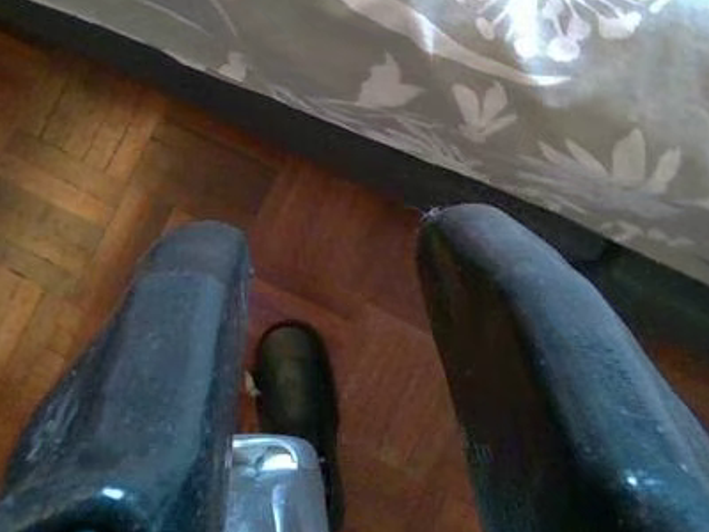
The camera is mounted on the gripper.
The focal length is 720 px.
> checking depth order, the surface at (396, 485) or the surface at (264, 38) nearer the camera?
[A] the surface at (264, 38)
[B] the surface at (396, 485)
A
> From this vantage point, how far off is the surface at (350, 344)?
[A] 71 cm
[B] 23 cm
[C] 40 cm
A
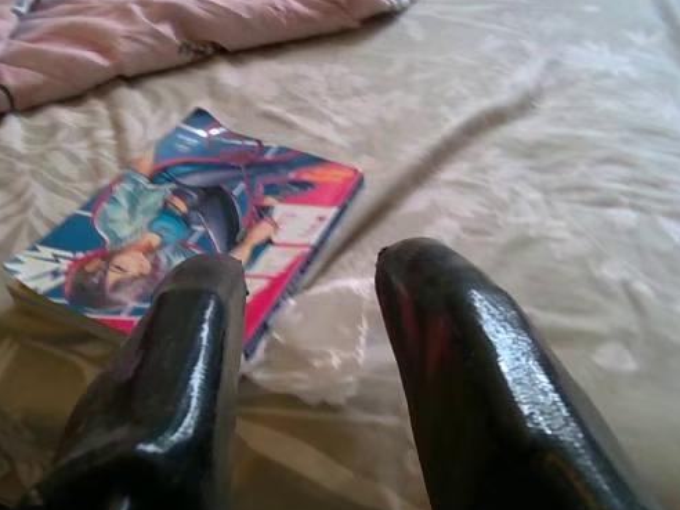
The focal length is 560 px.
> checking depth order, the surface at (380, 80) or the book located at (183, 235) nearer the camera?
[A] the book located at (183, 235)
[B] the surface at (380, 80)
A
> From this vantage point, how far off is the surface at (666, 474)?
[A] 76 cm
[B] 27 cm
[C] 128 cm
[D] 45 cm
B
